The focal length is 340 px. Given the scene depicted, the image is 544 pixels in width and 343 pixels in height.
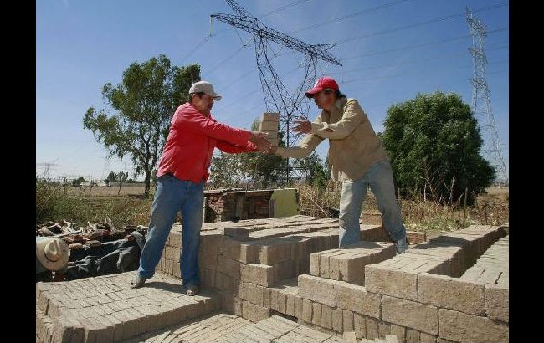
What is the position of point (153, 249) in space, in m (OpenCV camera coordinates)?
(-1.23, 0.81, 3.57)

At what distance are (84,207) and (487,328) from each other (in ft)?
38.3

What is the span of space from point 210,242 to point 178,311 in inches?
35.6

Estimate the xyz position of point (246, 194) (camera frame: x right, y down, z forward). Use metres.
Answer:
(-0.64, 0.58, 8.62)

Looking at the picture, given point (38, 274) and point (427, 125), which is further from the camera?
point (427, 125)

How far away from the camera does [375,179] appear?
11.8 feet

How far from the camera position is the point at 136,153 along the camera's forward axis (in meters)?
23.6

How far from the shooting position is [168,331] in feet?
9.27

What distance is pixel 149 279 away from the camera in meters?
4.01

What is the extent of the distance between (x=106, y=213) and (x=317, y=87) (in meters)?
9.92

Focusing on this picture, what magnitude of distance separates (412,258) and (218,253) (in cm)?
194

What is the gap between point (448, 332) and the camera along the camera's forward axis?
2109mm

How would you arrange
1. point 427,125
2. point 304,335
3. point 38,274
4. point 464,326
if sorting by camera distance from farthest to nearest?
point 427,125, point 38,274, point 304,335, point 464,326

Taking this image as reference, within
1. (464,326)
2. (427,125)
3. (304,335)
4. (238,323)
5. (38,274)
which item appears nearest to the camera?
(464,326)

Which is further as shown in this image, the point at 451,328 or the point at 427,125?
the point at 427,125

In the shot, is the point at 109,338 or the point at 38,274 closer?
the point at 109,338

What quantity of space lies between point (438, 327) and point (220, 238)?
89.5 inches

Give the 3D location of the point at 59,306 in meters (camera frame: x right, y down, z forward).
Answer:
(-1.78, 1.13, 2.90)

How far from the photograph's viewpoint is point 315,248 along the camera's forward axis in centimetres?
386

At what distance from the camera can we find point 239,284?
335cm

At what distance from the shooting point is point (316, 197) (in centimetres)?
1125

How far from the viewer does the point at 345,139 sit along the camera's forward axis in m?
3.77

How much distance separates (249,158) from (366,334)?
1786 cm
